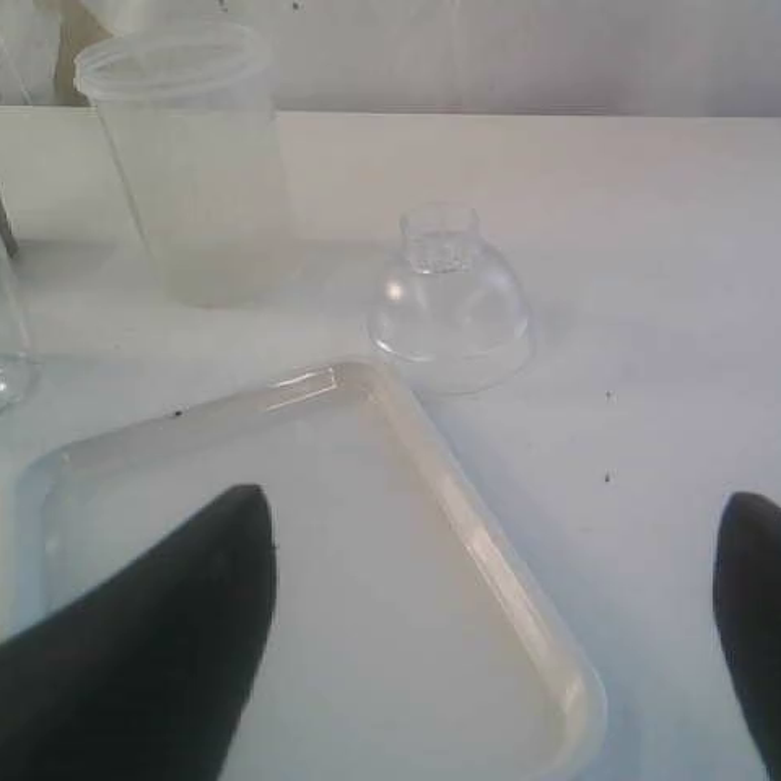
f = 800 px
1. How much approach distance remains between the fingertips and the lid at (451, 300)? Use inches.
about 10.8 inches
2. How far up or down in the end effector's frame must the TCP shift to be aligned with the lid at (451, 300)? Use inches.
down 1.4 inches
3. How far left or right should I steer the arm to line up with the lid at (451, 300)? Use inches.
left 0.6 inches
